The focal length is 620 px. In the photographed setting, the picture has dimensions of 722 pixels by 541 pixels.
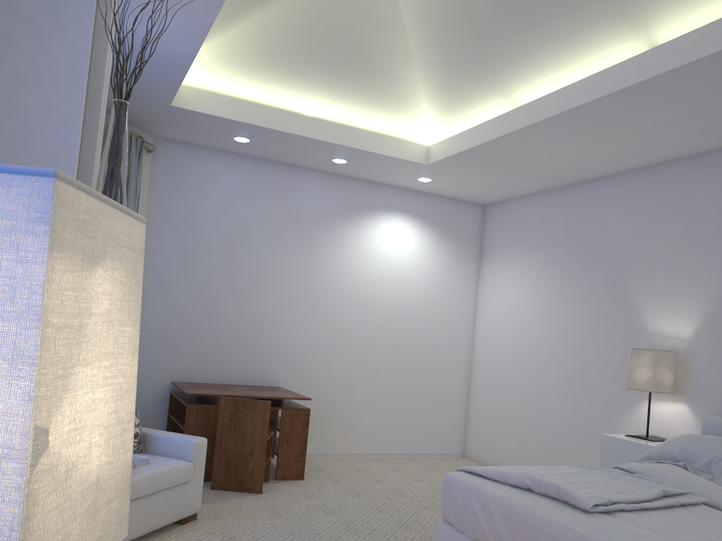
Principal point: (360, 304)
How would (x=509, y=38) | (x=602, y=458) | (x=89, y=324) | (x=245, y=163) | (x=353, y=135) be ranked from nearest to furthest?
(x=89, y=324)
(x=509, y=38)
(x=602, y=458)
(x=353, y=135)
(x=245, y=163)

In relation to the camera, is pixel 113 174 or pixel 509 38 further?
pixel 509 38

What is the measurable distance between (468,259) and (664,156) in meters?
2.22

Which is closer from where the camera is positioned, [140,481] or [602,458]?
[140,481]

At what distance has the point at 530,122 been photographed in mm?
3877

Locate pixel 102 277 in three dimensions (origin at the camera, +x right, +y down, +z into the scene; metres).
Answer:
(-0.21, -0.02, 0.52)

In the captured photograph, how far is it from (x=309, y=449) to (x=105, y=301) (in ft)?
16.6

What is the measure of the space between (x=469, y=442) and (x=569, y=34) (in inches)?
151

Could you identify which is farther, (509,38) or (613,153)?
(613,153)

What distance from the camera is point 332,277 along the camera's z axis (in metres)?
5.52

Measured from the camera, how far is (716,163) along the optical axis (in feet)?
13.2

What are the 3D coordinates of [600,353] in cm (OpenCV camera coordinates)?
(181, 37, 471)

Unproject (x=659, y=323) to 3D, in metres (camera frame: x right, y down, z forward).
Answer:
(2.04, 0.13, 4.27)

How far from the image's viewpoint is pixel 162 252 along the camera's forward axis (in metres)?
4.91

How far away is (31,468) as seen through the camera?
418 mm

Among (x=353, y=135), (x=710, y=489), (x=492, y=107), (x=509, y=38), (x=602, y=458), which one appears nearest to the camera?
(x=710, y=489)

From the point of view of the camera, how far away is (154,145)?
16.0 ft

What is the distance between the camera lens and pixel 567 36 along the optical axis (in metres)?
3.47

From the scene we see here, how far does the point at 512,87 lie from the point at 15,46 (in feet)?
11.9

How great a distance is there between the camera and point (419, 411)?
19.4 feet

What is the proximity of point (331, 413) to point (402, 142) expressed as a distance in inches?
94.3

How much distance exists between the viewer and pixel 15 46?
918 millimetres

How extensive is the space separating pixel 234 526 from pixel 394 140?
303cm
